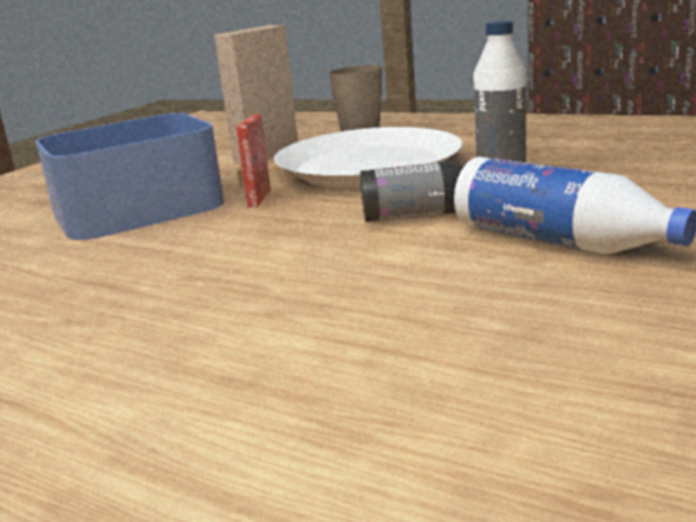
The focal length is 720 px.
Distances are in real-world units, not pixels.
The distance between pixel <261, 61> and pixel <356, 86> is 143 mm.
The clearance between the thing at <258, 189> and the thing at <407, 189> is 134 mm.
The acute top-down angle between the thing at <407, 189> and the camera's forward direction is 89°.
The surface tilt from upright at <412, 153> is 88°.
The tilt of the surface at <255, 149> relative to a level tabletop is 89°.
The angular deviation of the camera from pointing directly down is 68°.
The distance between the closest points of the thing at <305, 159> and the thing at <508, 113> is 25 mm.
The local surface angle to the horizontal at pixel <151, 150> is 90°.
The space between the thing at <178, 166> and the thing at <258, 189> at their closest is 36 mm.
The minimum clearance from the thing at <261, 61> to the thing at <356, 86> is 58 mm.
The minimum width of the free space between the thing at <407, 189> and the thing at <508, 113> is 86 mm.
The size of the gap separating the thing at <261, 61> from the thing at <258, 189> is 138 mm.
